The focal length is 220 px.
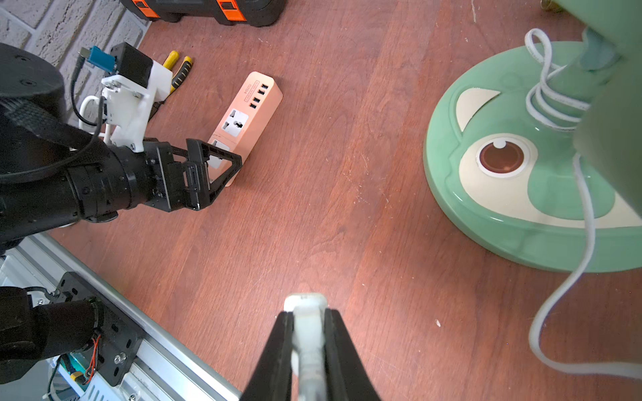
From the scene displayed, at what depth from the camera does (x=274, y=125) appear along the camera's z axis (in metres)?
0.34

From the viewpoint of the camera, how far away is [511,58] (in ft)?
0.78

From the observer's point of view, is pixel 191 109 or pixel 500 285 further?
pixel 191 109

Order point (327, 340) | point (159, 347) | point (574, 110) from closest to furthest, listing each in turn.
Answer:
point (327, 340) < point (574, 110) < point (159, 347)

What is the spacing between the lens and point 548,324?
200mm

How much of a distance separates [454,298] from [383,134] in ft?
0.61

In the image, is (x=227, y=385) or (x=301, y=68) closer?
(x=227, y=385)

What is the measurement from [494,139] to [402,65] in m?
0.15

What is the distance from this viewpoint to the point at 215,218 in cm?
32.8

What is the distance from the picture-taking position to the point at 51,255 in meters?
0.41

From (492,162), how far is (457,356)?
0.17 metres

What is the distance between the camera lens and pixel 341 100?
31.9 centimetres

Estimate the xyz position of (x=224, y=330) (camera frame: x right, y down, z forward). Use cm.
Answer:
(-10.9, 15.6, 28.3)

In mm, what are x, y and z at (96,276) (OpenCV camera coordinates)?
(-349, 119, 365)

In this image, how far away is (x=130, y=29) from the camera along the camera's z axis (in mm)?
502

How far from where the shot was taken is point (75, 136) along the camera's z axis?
0.601 ft

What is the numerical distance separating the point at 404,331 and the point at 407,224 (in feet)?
0.34

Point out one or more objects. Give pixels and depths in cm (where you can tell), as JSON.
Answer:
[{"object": "small white plug", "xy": [305, 301], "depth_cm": 8.8}, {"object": "thin white cord", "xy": [587, 222]}]
